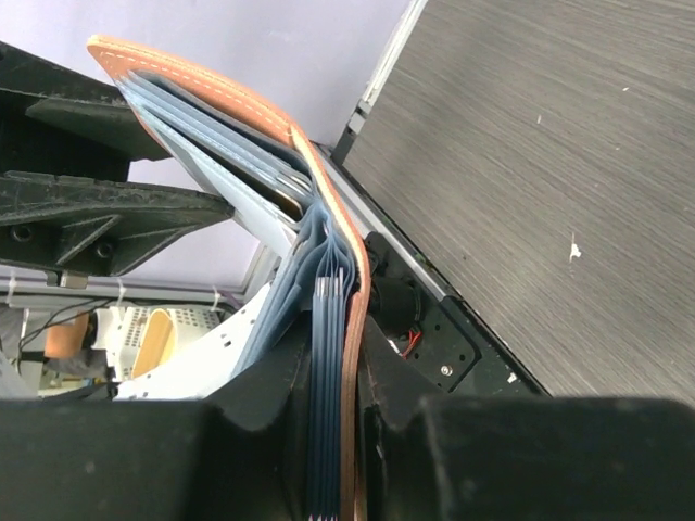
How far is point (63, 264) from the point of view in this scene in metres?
0.176

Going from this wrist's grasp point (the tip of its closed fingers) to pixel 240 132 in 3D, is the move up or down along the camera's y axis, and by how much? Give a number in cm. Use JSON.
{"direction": "up", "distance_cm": 5.1}

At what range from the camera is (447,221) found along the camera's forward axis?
47.6cm

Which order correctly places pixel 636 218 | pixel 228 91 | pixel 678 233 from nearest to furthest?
1. pixel 228 91
2. pixel 678 233
3. pixel 636 218

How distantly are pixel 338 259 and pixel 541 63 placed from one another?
0.393 metres

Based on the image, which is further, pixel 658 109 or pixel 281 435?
pixel 658 109

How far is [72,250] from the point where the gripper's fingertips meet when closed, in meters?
0.103

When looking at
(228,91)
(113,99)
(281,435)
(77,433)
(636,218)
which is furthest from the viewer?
(636,218)

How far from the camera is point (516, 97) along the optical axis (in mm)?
429

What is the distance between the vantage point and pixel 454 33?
494 millimetres

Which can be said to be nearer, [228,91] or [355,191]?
[228,91]

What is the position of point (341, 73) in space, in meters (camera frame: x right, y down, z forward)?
(-0.008, -0.256, 0.644)

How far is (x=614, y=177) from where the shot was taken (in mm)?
356

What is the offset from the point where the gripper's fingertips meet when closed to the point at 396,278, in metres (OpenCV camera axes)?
(0.056, -0.001, 0.342)

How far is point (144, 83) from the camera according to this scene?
116mm

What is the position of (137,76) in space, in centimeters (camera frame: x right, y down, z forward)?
(-5.3, -4.6, 11.7)

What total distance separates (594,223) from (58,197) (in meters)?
0.356

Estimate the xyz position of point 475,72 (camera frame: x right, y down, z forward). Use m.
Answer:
(0.126, -0.187, 0.467)

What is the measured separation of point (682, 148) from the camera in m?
0.323

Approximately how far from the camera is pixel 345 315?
9.9cm

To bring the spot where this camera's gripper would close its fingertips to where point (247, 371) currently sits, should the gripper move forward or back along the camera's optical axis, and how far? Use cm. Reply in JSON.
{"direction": "back", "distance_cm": 5.4}

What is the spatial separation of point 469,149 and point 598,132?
123 mm

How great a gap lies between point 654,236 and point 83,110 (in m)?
0.352

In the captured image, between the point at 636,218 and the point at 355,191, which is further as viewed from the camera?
the point at 355,191

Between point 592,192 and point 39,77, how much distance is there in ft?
1.190

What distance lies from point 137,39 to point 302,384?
0.541m

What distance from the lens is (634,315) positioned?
1.097ft
